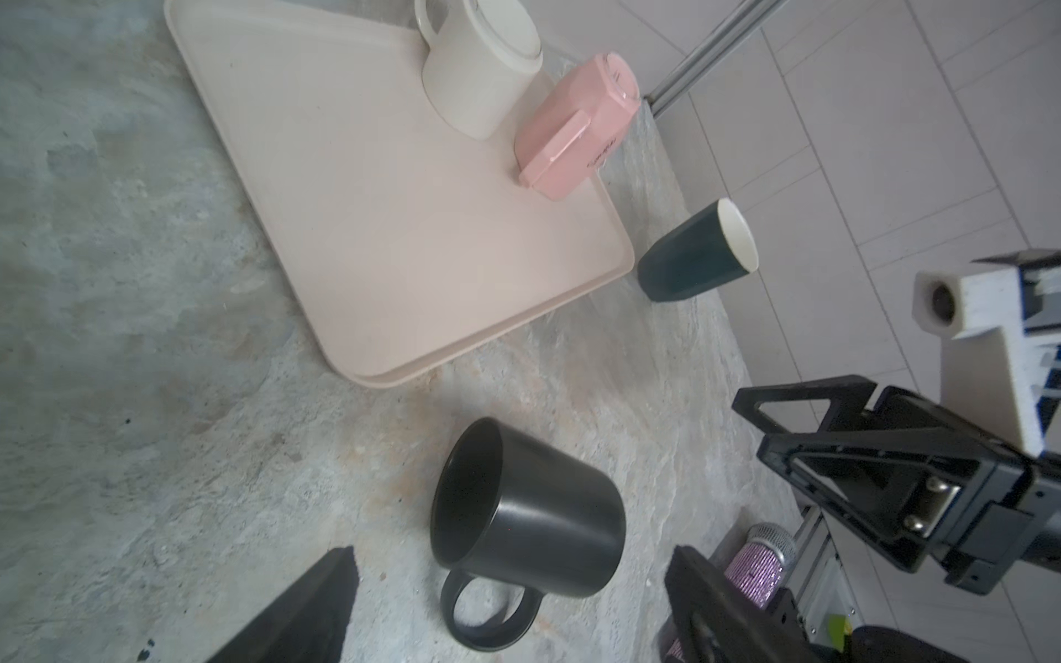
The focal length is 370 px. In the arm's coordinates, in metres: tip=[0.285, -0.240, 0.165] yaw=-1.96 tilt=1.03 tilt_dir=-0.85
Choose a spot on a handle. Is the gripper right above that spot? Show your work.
Handle: pixel (488, 638)
Spot straight below the gripper: (354, 538)
Offset right in the picture ≈ 0.089 m
Offset up in the picture ≈ -0.055 m
Picture right, in the arm's axes = (cos(yaw), sin(yaw)) = (cos(-1.96), sin(-1.96)) = (-0.379, -0.925)
Picture up, in the arm's axes = (-sin(yaw), cos(yaw)) = (0.925, -0.379)
Move = offset right · picture right + offset up · picture up = 0.089 · (-0.379, -0.925) + (-0.055) · (0.925, -0.379) = (-0.085, -0.061) m
Target = tip + move = (0.285, -0.240) + (-0.085, -0.061) = (0.200, -0.301) m
Length of the move = √((-0.085)² + (-0.061)²) = 0.105 m
Lined up (within 0.02 m)? 0.105 ≥ 0.02, so no
